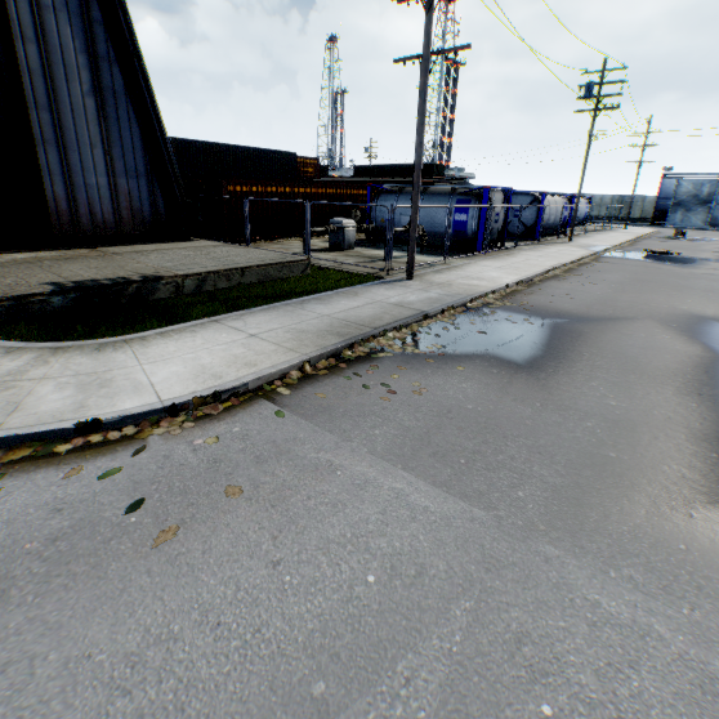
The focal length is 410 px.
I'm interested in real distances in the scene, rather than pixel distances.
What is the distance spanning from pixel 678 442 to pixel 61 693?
6.13m

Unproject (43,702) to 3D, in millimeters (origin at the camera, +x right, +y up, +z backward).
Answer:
(-1740, -1879, -2375)

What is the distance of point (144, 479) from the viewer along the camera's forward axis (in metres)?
4.09

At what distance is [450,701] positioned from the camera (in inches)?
96.0

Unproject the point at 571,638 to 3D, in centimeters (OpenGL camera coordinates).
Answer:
(138, -181, -279)

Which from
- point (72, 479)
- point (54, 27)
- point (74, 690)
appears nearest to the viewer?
point (74, 690)

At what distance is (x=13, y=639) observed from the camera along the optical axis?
268cm

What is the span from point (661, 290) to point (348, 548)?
48.1 ft

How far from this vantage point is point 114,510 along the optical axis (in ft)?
12.1

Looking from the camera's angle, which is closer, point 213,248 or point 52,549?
point 52,549

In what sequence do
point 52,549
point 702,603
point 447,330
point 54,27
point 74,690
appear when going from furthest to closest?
1. point 54,27
2. point 447,330
3. point 52,549
4. point 702,603
5. point 74,690

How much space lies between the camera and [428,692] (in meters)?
2.48

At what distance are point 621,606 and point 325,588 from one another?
2.11 meters

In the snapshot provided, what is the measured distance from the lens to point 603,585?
316 centimetres

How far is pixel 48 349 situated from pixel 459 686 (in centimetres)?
715

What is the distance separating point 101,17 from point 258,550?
54.3 feet

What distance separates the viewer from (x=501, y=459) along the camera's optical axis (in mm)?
4575

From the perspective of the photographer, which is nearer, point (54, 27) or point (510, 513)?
point (510, 513)

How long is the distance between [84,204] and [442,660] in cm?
1586

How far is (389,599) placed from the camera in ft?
9.85

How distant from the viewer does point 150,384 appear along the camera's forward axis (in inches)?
218

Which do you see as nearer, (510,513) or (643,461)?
(510,513)

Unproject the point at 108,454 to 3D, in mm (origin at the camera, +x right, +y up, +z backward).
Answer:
(-2663, -991, -4445)
